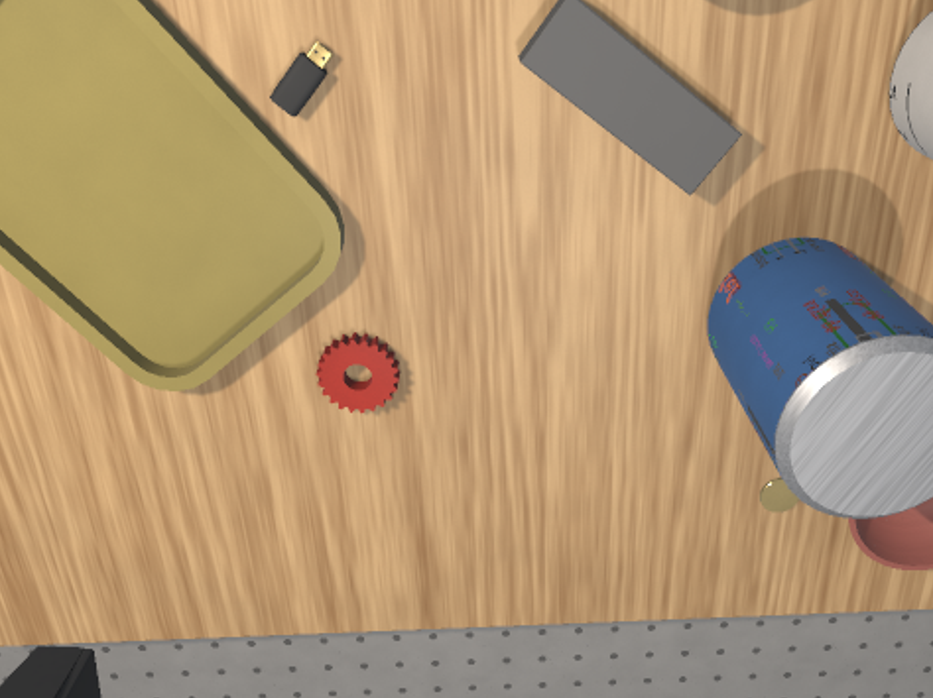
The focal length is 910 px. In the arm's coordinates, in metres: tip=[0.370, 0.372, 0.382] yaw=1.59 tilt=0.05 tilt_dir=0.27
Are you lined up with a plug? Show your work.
Plug: pixel (302, 79)
Where the gripper would land: (482, 101)
Gap right in the picture: about -0.070 m
Gap up in the picture: about 0.005 m
Picture right, in the arm's axes = (cos(yaw), sin(yaw)) = (cos(1.59), sin(1.59)) = (-0.019, 1.000)
Picture up, in the arm's axes = (-sin(yaw), cos(yaw)) = (-1.000, -0.019)
Move = gap right * picture right + gap up * picture up = -0.070 * (-0.019, 1.000) + 0.005 * (-1.000, -0.019) = (-0.004, -0.070) m
Goal = tip + move = (0.370, 0.372) + (-0.004, -0.070) = (0.366, 0.302) m
Length of the move = sqrt((-0.004)^2 + (-0.070)^2) = 0.070 m
Lined up (within 0.02 m)? 0.070 >= 0.02, so no
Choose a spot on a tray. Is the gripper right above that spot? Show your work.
Tray: pixel (101, 160)
Where the gripper would land: (482, 101)
Gap right in the picture: about -0.153 m
Gap up in the picture: about -0.031 m
Picture right, in the arm's axes = (cos(yaw), sin(yaw)) = (cos(1.59), sin(1.59)) = (-0.019, 1.000)
Picture up, in the arm's axes = (-sin(yaw), cos(yaw)) = (-1.000, -0.019)
Move = gap right * picture right + gap up * picture up = -0.153 * (-0.019, 1.000) + (-0.031) * (-1.000, -0.019) = (0.034, -0.152) m
Goal = tip + move = (0.370, 0.372) + (0.034, -0.152) = (0.404, 0.220) m
Length of the move = sqrt(0.034^2 + (-0.152)^2) = 0.156 m
Lined up (within 0.02 m)? 0.156 >= 0.02, so no
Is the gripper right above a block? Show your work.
Block: pixel (628, 93)
Where the gripper would land: (482, 101)
Gap right in the picture: about 0.055 m
Gap up in the picture: about 0.009 m
Picture right, in the arm's axes = (cos(yaw), sin(yaw)) = (cos(1.59), sin(1.59)) = (-0.019, 1.000)
Picture up, in the arm's axes = (-sin(yaw), cos(yaw)) = (-1.000, -0.019)
Move = gap right * picture right + gap up * picture up = 0.055 * (-0.019, 1.000) + 0.009 * (-1.000, -0.019) = (-0.010, 0.055) m
Goal = tip + move = (0.370, 0.372) + (-0.010, 0.055) = (0.360, 0.427) m
Length of the move = sqrt((-0.010)^2 + 0.055^2) = 0.056 m
Lined up (within 0.02 m)? 0.056 >= 0.02, so no
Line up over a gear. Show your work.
Gear: pixel (363, 356)
Where the gripper would land: (482, 101)
Gap right in the picture: about -0.047 m
Gap up in the picture: about -0.111 m
Picture right, in the arm's axes = (cos(yaw), sin(yaw)) = (cos(1.59), sin(1.59)) = (-0.019, 1.000)
Picture up, in the arm's axes = (-sin(yaw), cos(yaw)) = (-1.000, -0.019)
Move = gap right * picture right + gap up * picture up = -0.047 * (-0.019, 1.000) + (-0.111) * (-1.000, -0.019) = (0.112, -0.045) m
Goal = tip + move = (0.370, 0.372) + (0.112, -0.045) = (0.482, 0.327) m
Length of the move = sqrt(0.112^2 + (-0.045)^2) = 0.121 m
Lined up before moving (within 0.02 m)? 0.121 >= 0.02, so no
